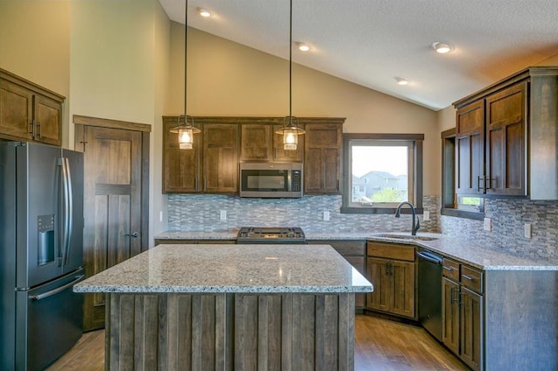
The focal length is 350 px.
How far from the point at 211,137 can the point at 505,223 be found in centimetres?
322

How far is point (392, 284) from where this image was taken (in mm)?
3787

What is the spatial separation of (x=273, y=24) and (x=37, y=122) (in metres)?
2.44

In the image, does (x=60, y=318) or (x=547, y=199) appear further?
(x=60, y=318)

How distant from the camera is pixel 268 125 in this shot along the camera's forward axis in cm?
426

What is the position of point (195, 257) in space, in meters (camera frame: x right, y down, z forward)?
(-0.61, 0.53, 2.54)

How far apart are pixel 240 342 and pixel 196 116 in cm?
300

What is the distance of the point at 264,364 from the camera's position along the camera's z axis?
194 cm

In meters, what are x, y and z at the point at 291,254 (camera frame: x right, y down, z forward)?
(0.09, 0.53, 2.66)

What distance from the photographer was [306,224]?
4547mm

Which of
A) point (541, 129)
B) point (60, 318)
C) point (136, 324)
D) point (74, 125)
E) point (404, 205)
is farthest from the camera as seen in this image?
point (404, 205)

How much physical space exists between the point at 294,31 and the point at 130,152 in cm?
218

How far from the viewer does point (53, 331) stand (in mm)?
2845

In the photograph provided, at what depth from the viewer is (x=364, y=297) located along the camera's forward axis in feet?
13.0

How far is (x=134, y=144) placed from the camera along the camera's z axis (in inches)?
151

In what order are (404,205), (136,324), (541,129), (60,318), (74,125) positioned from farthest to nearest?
1. (404,205)
2. (74,125)
3. (60,318)
4. (541,129)
5. (136,324)

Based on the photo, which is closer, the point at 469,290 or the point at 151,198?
the point at 469,290

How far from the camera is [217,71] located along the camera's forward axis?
15.0 ft

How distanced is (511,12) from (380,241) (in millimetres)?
2423

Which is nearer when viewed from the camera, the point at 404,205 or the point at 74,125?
the point at 74,125

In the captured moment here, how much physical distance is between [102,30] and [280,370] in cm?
371

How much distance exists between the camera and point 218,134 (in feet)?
13.9

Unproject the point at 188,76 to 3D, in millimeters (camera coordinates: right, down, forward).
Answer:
(-1182, -1428, 4534)
